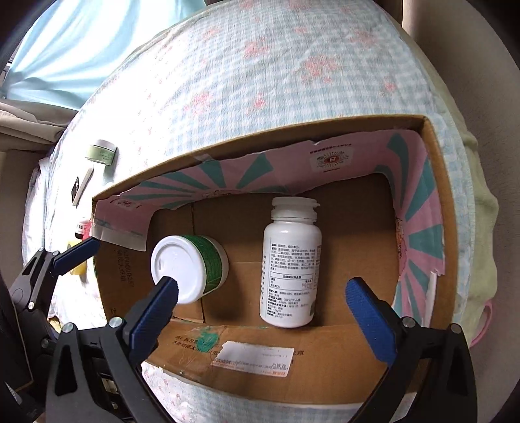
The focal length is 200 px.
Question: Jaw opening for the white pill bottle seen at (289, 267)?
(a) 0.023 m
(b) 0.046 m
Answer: (b)

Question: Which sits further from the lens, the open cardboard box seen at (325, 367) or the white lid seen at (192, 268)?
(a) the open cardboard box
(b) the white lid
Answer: (b)

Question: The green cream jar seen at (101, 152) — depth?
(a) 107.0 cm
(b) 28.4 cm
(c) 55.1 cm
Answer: (b)

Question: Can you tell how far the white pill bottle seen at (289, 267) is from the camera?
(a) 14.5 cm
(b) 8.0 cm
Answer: (a)

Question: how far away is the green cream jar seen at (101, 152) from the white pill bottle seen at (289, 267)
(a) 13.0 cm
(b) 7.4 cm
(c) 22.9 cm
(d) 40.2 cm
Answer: (d)

